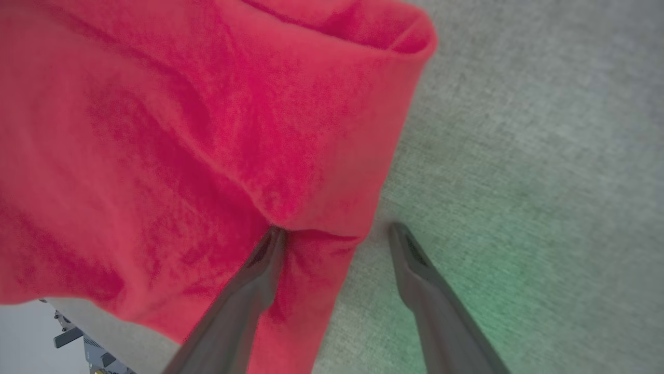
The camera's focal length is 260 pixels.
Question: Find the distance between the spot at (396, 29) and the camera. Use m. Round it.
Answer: 0.08m

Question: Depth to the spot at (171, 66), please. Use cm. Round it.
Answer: 10cm

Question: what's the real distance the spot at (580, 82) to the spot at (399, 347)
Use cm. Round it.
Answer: 11cm

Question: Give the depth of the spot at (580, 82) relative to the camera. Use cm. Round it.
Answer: 7cm

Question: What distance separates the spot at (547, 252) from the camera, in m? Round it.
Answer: 0.08m

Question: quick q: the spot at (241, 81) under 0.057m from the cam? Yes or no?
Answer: No

